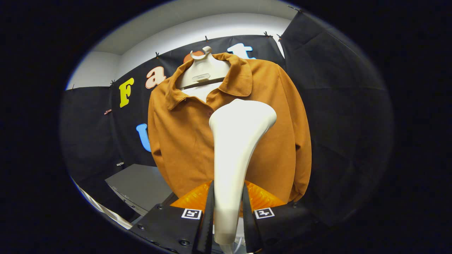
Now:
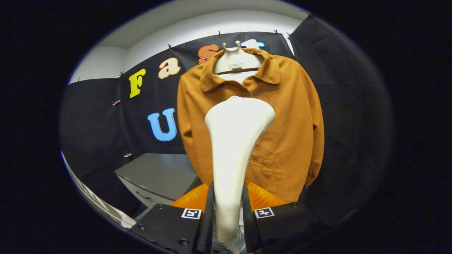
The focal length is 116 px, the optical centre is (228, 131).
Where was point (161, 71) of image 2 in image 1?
[148, 81]
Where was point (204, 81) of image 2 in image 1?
[168, 98]
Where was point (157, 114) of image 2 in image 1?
[145, 125]
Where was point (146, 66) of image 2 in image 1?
[134, 75]
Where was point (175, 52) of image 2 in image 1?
[162, 60]
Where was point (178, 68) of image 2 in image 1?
[164, 78]
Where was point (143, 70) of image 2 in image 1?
[132, 79]
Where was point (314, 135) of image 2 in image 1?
[297, 156]
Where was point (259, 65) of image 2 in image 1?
[226, 73]
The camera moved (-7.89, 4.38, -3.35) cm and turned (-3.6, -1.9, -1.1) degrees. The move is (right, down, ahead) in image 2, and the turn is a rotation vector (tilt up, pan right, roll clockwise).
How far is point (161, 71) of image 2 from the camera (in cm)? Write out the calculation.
Match in image 1: (148, 81)
Lens distortion: too large to triangulate
Estimated depth: about 78.9 cm
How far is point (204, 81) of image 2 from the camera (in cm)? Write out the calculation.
Match in image 1: (168, 98)
Lens distortion: too large to triangulate
Estimated depth: about 29.7 cm
